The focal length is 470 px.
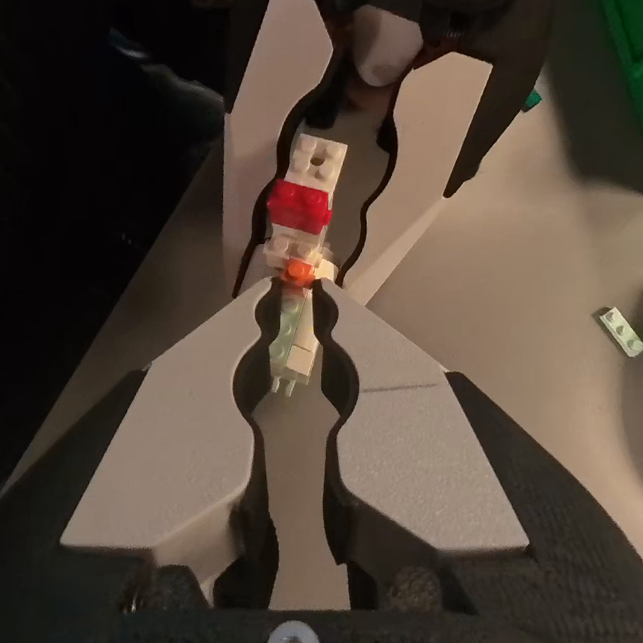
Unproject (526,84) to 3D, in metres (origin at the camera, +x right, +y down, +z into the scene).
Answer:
(0.061, -0.071, 0.146)

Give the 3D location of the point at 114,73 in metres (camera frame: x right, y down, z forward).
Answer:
(-0.120, -0.141, 0.264)

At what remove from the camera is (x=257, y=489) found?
0.240 ft

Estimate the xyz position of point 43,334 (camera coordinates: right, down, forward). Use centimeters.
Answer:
(-16.0, 0.8, 25.9)

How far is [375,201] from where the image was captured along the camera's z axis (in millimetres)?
157

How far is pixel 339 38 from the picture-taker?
17.1 cm

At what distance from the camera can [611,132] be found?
0.836 feet

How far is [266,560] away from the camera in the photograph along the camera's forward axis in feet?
0.680

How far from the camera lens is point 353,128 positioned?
244mm

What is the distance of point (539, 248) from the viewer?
242 millimetres

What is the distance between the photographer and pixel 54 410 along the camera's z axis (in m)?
0.209

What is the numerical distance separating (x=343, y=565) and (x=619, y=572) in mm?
169

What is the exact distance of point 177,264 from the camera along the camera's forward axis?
225mm
